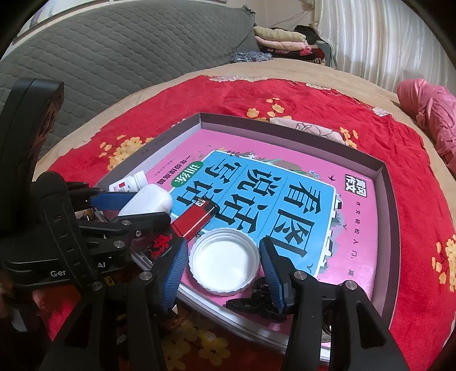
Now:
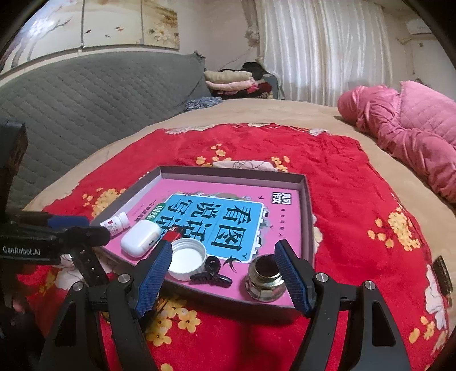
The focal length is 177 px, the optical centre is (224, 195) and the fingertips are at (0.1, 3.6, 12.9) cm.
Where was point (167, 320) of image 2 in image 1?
[184, 342]
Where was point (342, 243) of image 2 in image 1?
[409, 266]
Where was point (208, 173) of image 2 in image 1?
[263, 131]
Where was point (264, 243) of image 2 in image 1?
[336, 251]
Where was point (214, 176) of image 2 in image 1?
[272, 135]
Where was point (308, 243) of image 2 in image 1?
[389, 262]
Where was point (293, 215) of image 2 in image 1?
[370, 214]
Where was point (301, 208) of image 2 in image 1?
[378, 206]
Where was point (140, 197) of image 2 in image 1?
[168, 150]
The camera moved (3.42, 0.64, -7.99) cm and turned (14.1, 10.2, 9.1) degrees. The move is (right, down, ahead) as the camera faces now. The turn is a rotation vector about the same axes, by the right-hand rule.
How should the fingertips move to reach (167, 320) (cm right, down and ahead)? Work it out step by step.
In image 1: (184, 342)
Lens distortion: too large to triangulate
Depth ≈ 14.0 cm
Right of the camera ≈ -5.8 cm
Down from the camera ≈ 12.7 cm
From the fingertips = (right, down, depth) − fingertips = (-5.8, 12.7, 14.0) − (0.1, 3.6, 12.9) = (-5.9, 9.1, 1.1) cm
Between the fingers? no
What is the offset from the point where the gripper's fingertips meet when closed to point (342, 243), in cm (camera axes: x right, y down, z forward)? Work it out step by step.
In image 1: (409, 266)
Lens distortion: too large to triangulate
Depth ≈ 18.8 cm
Right of the camera ≈ 15.5 cm
Down from the camera ≈ 6.3 cm
From the fingertips = (right, down, depth) − fingertips = (15.5, 6.3, 18.8) − (0.1, 3.6, 12.9) = (15.4, 2.7, 5.9) cm
Between the fingers? no
